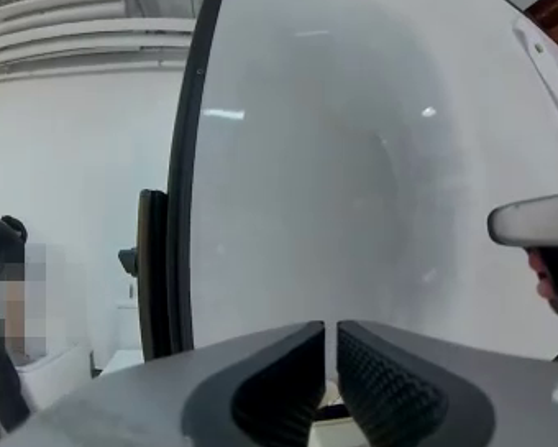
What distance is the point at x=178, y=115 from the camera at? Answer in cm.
~20.3 centimeters
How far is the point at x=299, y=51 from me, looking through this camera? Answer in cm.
~22.8 centimeters
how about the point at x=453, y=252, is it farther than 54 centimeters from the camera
no
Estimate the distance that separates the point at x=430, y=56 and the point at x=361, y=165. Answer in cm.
~21.8 centimeters
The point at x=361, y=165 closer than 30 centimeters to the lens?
yes
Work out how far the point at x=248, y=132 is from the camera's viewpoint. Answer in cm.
~21.7 centimeters
